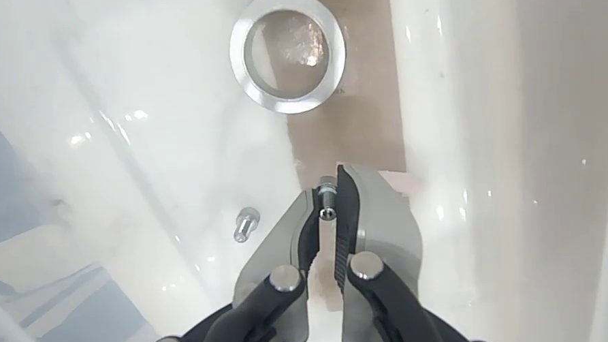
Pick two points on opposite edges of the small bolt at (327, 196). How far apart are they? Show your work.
True size ≈ 1.8 cm
Edge pixels: (327, 176), (327, 221)
Apparent size = 221 - 176 = 45 px
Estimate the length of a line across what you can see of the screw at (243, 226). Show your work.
True size ≈ 2.2 cm
Edge pixels: (236, 242), (253, 208)
Apparent size = √((253 - 236)² + (242 - 208)²) = 38 px
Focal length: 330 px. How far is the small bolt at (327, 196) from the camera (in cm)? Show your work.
Distance = focal length × true size / apparent size = 330 × 1.8 / 45 = 13.2 cm
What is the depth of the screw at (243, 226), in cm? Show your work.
Distance = focal length × true size / apparent size = 330 × 2.2 / 38 = 19.1 cm
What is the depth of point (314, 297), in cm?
22.2
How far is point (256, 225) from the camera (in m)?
0.19
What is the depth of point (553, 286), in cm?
19.9
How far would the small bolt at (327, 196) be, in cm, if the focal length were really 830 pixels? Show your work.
Distance = focal length × true size / apparent size = 830 × 1.8 / 45 = 33.2 cm
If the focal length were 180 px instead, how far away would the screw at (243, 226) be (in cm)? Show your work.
Distance = focal length × true size / apparent size = 180 × 2.2 / 38 = 10.4 cm
